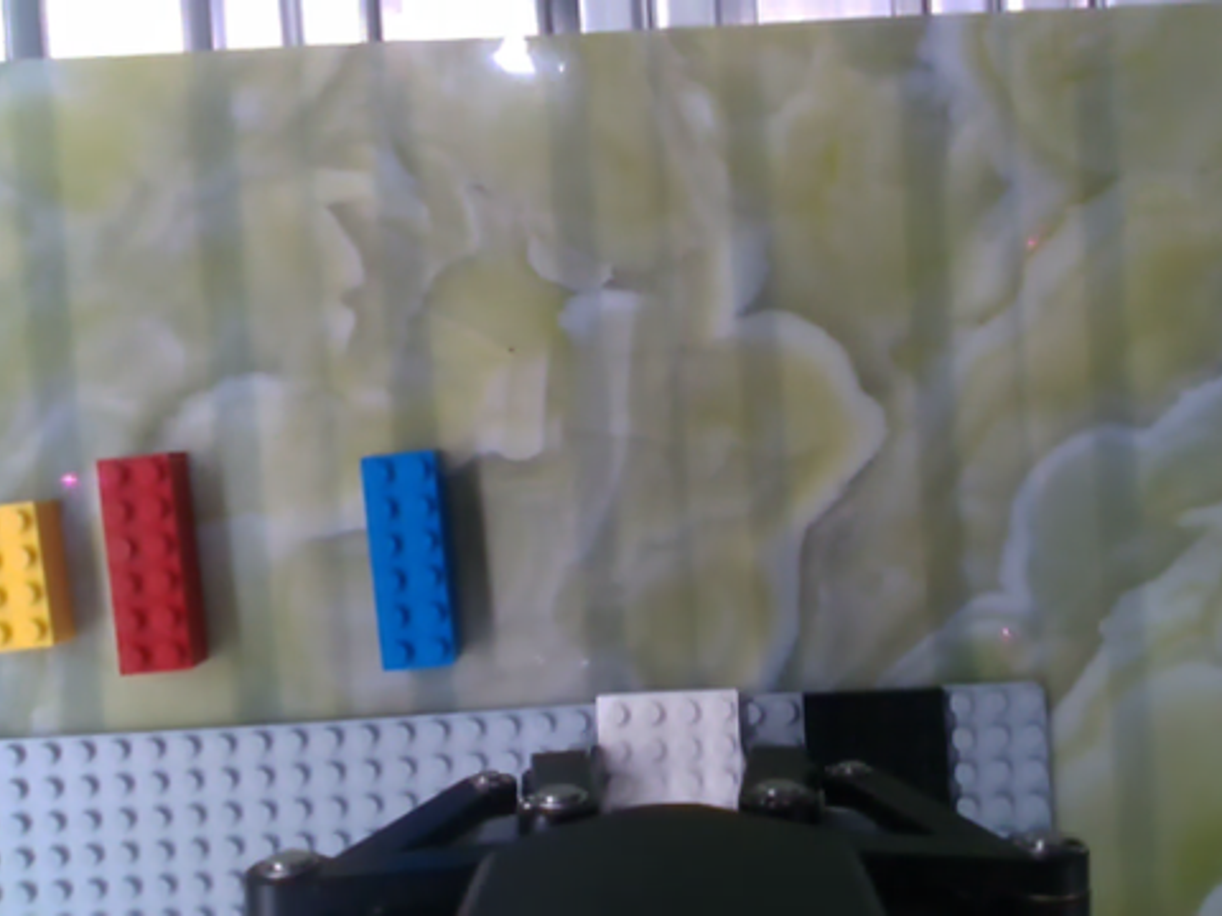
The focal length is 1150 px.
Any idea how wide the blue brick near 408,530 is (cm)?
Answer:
1.6 cm
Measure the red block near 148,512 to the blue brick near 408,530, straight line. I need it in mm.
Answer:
Just about 56 mm.
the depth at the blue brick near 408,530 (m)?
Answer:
About 0.253 m from the camera.
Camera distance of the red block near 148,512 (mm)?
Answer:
I'd say 250 mm.
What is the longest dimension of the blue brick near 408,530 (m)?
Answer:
That's around 0.048 m.
